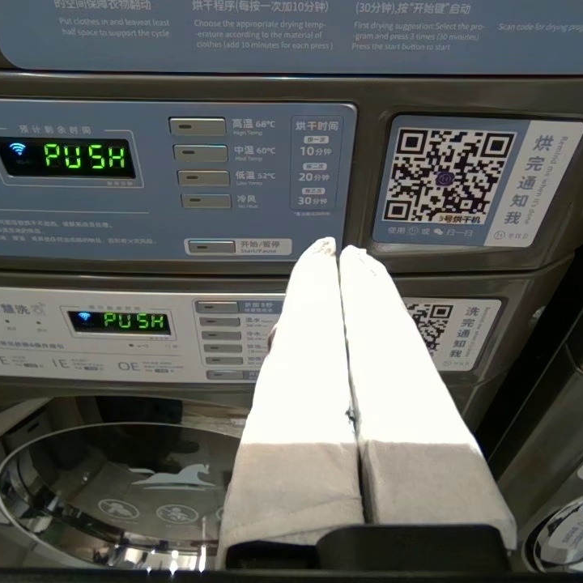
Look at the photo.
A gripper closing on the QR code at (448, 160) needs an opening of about 61 mm.
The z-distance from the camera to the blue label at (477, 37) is 231 mm.
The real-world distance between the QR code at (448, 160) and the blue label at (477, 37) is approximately 66 mm.
